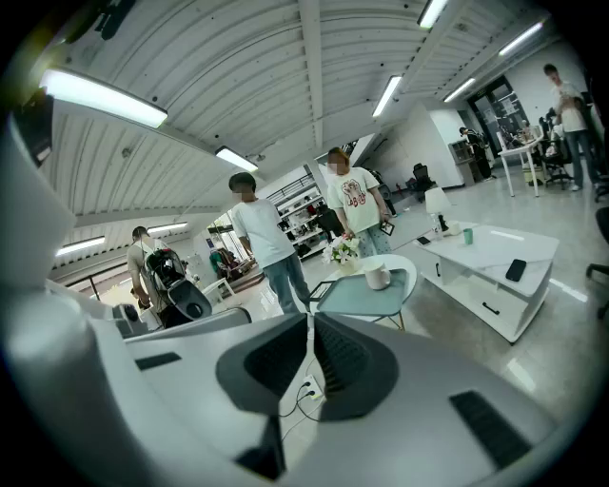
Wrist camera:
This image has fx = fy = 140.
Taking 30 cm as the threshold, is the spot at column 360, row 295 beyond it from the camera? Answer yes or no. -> Yes
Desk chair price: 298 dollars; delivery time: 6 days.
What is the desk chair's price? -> The desk chair's price is 298 dollars.
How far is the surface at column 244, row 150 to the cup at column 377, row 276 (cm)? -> Around 319 cm
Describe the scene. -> This is a wide fisheye view of a bright indoor workspace with a white ribbed ceiling. Several people stand around the room, and two low tables in the middle hold flowers, a lamp and other small items. Desks, chairs and shelves are visible further back.
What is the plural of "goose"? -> The plural of "goose" is "geese".
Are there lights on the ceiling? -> Yes, several long lights are on the ceiling.
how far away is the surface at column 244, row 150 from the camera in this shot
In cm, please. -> Around 246 cm
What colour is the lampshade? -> The lampshade is white.
